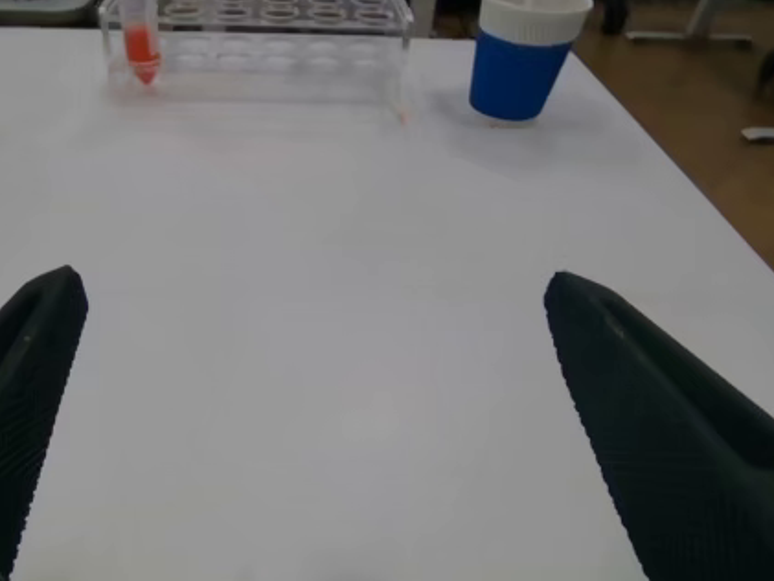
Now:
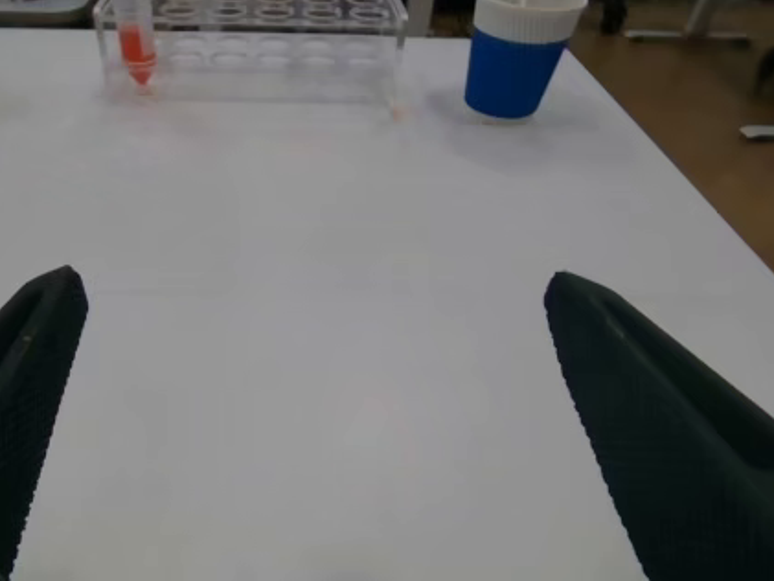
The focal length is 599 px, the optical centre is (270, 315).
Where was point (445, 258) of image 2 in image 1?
[450, 260]
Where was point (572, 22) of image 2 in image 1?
[578, 25]
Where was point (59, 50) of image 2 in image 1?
[63, 50]
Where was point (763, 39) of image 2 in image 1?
[765, 41]
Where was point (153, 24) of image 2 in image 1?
[158, 24]
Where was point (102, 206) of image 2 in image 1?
[107, 207]
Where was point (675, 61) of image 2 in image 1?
[677, 63]
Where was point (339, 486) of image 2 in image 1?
[345, 487]
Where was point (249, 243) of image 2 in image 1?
[254, 244]
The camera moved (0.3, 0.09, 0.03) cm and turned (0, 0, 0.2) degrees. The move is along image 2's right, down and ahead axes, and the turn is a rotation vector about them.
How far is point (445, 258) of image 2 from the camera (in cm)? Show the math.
Same point in image 1: (450, 260)
Lens distortion: small
Without the rotation = (450, 260) rotated by (0, 0, -0.2) degrees = (450, 259)
Disparity in x = 450 − 445 = 5 px, too small to triangulate
Depth by eye ≈ 36.1 cm
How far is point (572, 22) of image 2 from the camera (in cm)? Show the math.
Same point in image 1: (578, 25)
Lens distortion: small
Without the rotation = (578, 25) rotated by (0, 0, -0.2) degrees = (577, 24)
Disparity in x = 577 − 572 = 5 px, too small to triangulate
Depth by eye ≈ 43.0 cm
